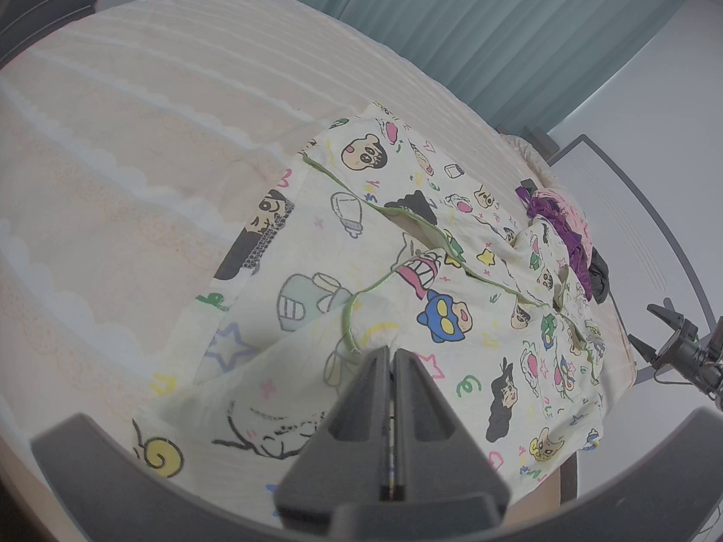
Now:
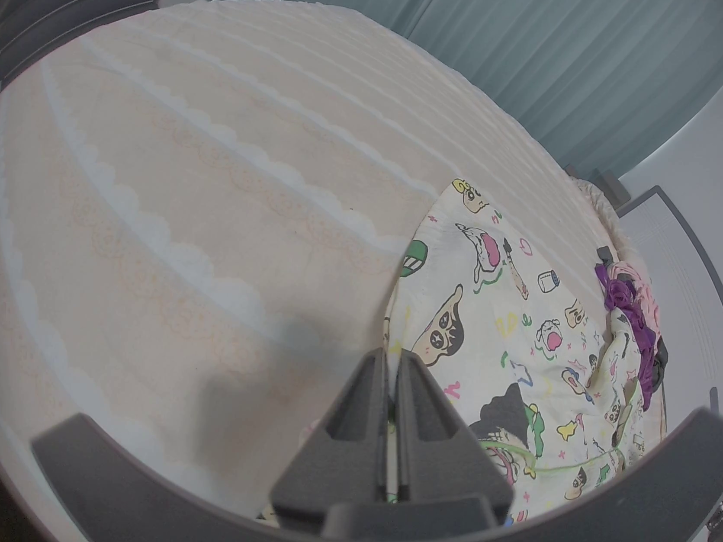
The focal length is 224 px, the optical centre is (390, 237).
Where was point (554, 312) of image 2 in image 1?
[463, 193]
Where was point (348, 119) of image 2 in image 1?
[291, 70]
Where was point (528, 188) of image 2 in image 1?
[443, 126]
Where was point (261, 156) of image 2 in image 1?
[239, 83]
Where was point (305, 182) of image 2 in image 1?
[268, 95]
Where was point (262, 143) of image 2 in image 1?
[238, 78]
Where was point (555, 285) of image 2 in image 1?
[460, 173]
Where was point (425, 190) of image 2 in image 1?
[347, 108]
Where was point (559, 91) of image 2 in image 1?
[482, 58]
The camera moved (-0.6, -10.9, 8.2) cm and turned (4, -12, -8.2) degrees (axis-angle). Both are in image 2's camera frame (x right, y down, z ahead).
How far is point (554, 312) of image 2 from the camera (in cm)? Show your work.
In image 1: (463, 193)
Lens distortion: too large to triangulate
Depth by eye ≈ 20.9 cm
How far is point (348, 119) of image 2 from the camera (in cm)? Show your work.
In image 1: (291, 70)
Lens distortion: too large to triangulate
Depth by eye ≈ 20.1 cm
